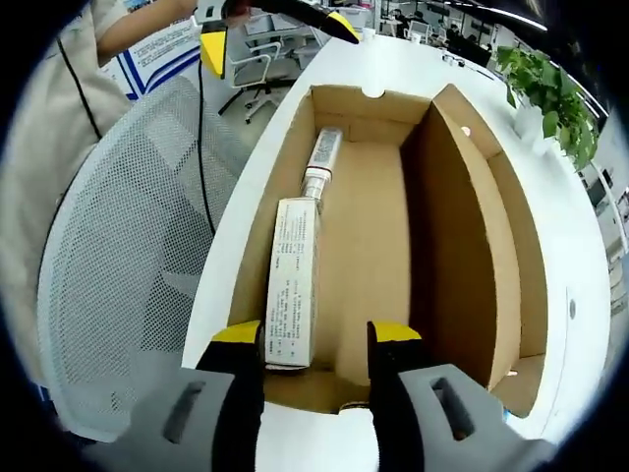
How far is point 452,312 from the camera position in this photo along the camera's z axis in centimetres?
12.6

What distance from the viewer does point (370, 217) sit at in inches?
8.44

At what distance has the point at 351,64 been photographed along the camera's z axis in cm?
46.2

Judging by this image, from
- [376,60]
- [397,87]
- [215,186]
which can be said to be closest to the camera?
[215,186]

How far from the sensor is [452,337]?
0.11 meters

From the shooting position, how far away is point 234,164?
0.28 m

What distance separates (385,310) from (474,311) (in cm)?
8.3

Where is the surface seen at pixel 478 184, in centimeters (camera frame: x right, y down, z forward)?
(13.6, -4.0, 13.1)

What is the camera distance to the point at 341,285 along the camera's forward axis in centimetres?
18.4

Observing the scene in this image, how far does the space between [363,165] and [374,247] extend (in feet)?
0.37

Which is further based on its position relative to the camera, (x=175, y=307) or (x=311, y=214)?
(x=175, y=307)

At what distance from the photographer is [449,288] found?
139 millimetres

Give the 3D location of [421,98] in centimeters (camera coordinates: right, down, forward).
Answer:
(12.7, -16.0, 18.7)

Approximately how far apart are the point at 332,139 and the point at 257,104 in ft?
5.73

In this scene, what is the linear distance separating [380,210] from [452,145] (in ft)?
0.35

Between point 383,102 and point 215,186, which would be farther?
point 215,186

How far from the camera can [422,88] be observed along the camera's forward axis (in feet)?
1.26

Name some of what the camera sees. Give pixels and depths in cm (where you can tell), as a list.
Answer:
- silvery tube [319, 162]: 21.5 cm
- long white carton [292, 285]: 12.5 cm
- mesh chair [128, 285]
- shoe box [393, 236]: 20.2 cm
